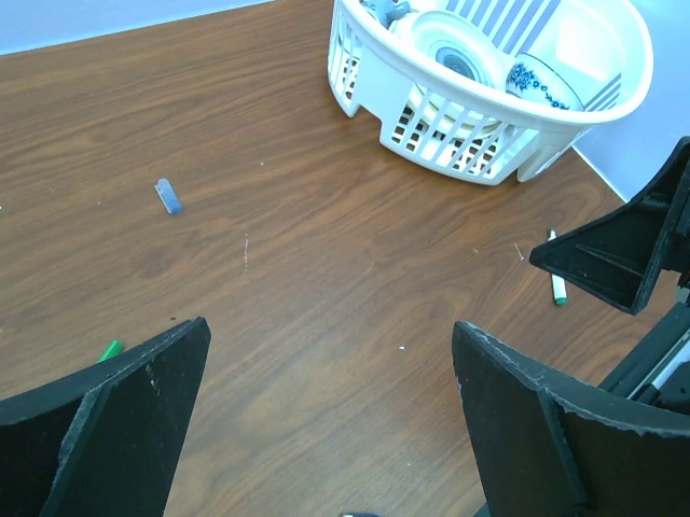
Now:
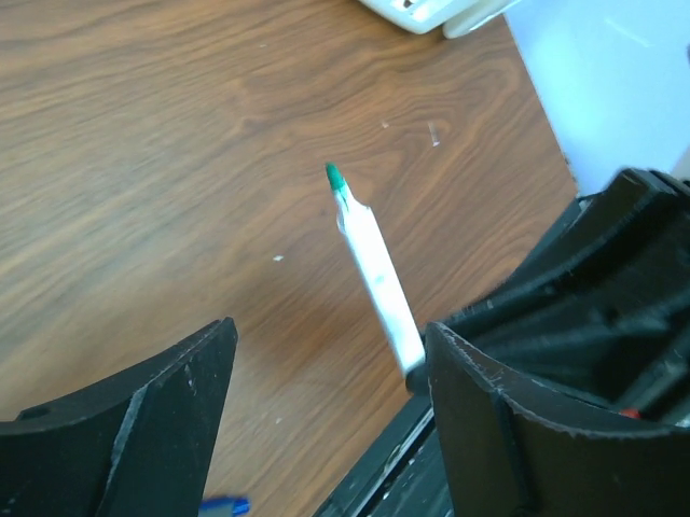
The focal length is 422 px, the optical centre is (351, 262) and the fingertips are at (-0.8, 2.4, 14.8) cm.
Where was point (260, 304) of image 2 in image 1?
[391, 378]
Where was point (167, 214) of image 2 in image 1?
[331, 322]
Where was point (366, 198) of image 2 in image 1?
[465, 304]
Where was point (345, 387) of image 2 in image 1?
[462, 445]
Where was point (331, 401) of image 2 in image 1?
[451, 454]
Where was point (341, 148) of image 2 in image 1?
[442, 271]
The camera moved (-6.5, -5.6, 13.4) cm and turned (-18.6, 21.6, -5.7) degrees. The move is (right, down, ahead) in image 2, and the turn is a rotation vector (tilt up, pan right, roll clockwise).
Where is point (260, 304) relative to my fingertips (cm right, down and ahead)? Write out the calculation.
In image 1: (391, 378)
Lens distortion: small
With the camera's turn undone = (391, 378) rotated by (18.6, -21.6, 5.7) degrees = (224, 234)
Parallax in y = 234 - 304 = -70 px
Pixels from centre = 234 - 262 = -28 px
Depth = (focal length * move down - pixels from centre * move ahead) / parallax = (422 * (-5.6) - (-28) * 13.4) / (-70) = (-2363.2 - (-375.2)) / (-70) = -1988 / (-70) = 28.4 cm
Right of the camera = (x - centre x) * depth / focal length = (260 - 351) * 28.4 / 422 = -6.1 cm
Down from the camera = (y - centre y) * depth / focal length = (304 - 262) * 28.4 / 422 = 2.8 cm
Offset = (right, down, depth) - fingertips = (-6.1, 2.8, 28.4) - (-0.8, 2.4, 14.8) = (-5.3, 0.4, 13.6) cm
Would the fingertips close on that exact spot? no
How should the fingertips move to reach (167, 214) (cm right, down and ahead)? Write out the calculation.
In image 1: (331, 322)
Lens distortion: small
With the camera's turn undone = (331, 322) rotated by (18.6, -21.6, 5.7) degrees = (159, 170)
Parallax in y = 170 - 214 = -44 px
Pixels from centre = 170 - 262 = -92 px
Depth = (focal length * move down - pixels from centre * move ahead) / parallax = (422 * (-5.6) - (-92) * 13.4) / (-44) = (-2363.2 - (-1232.8)) / (-44) = -1130.4 / (-44) = 25.7 cm
Right of the camera = (x - centre x) * depth / focal length = (167 - 351) * 25.7 / 422 = -11.2 cm
Down from the camera = (y - centre y) * depth / focal length = (214 - 262) * 25.7 / 422 = -2.9 cm
Offset = (right, down, depth) - fingertips = (-11.2, -2.9, 25.7) - (-0.8, 2.4, 14.8) = (-10.4, -5.3, 10.9) cm
Would the fingertips close on that exact spot? no
